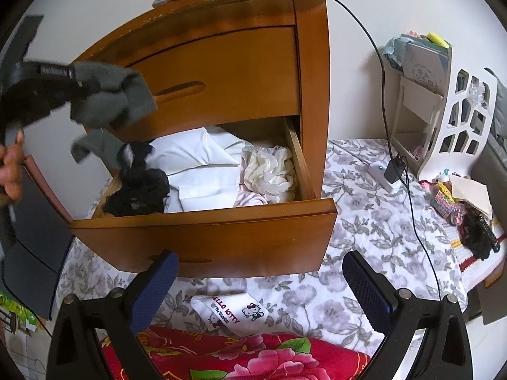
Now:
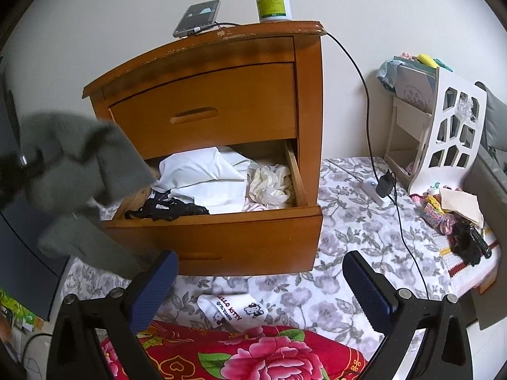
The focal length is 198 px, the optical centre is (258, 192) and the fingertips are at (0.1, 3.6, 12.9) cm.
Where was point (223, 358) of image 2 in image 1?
[219, 375]
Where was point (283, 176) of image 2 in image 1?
[283, 159]
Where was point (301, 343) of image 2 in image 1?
[306, 356]
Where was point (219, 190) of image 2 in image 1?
[208, 177]
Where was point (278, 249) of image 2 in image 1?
[283, 251]
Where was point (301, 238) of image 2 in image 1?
[310, 239]
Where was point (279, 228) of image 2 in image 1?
[285, 228]
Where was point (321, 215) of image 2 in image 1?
[334, 212]
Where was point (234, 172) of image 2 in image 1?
[226, 156]
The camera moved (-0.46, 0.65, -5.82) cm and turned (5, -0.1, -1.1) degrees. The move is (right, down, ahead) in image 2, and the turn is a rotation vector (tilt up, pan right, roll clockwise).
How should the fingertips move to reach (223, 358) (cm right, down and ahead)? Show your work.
In image 1: (219, 375)
Lens distortion: too large to triangulate
Estimated depth ~ 19.1 cm
Right of the camera ~ -4.6 cm
Down from the camera ~ 22.0 cm
From the fingertips = (right, down, depth) - fingertips = (-4.6, 22.0, 19.1) - (0.1, 3.6, 12.9) = (-4.7, 18.4, 6.2) cm
Between the fingers? no
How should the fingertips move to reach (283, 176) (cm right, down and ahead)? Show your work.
In image 1: (283, 159)
Lens distortion: small
Without the rotation = (283, 159) rotated by (-5, 0.1, 1.1) degrees = (284, 177)
Parallax in x = 284 - 283 = 1 px, too small to triangulate
Estimated depth ~ 38.2 cm
Right of the camera ~ 4.7 cm
Down from the camera ~ -3.2 cm
From the fingertips = (right, down, depth) - fingertips = (4.7, -3.2, 38.2) - (0.1, 3.6, 12.9) = (4.6, -6.8, 25.3) cm
Between the fingers? no
